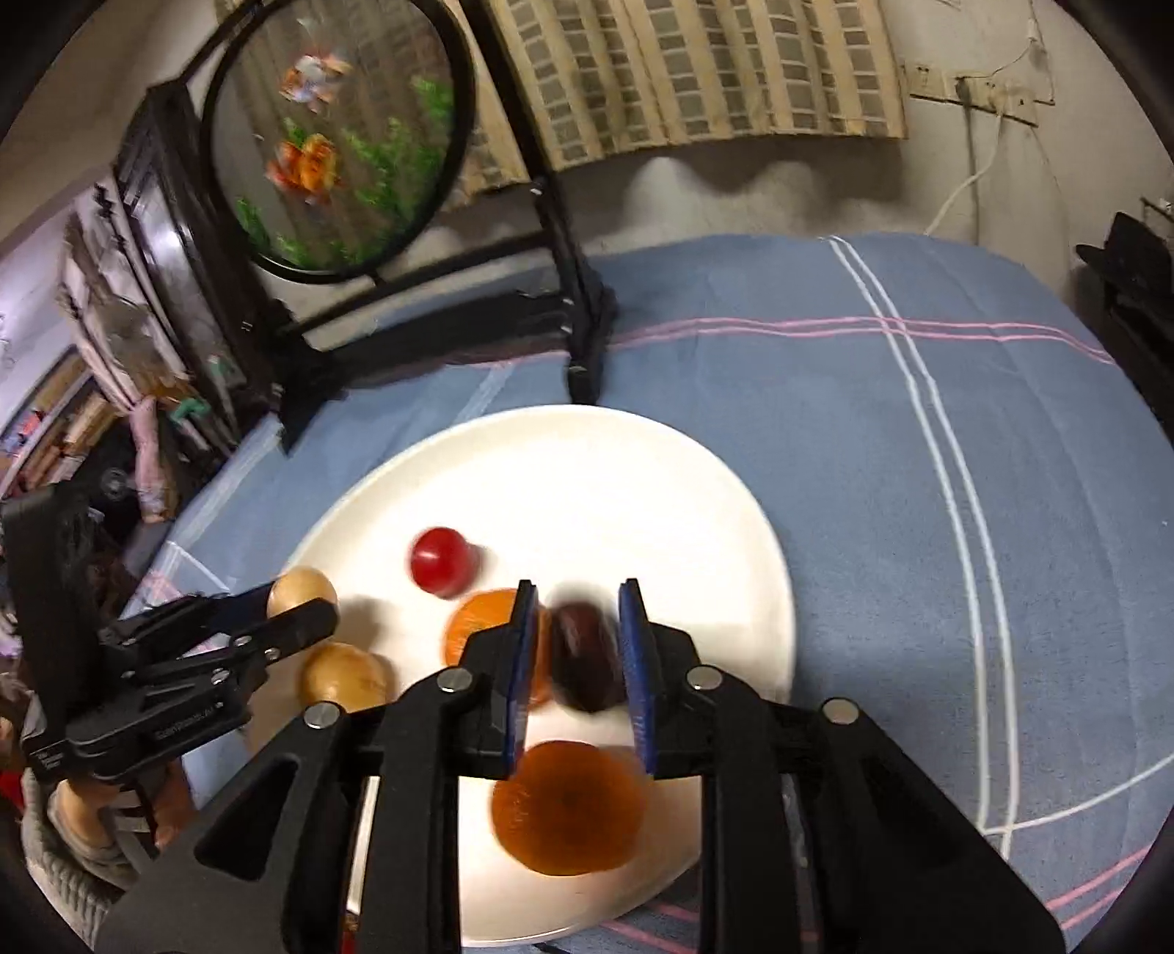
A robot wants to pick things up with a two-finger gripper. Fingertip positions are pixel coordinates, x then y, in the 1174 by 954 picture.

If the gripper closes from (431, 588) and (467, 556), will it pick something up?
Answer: No

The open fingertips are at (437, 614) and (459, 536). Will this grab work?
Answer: Yes

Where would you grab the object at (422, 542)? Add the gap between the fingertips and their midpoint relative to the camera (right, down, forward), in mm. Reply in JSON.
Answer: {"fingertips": [[409, 608], [489, 535]], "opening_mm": 56, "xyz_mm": [-65, 46, 212]}

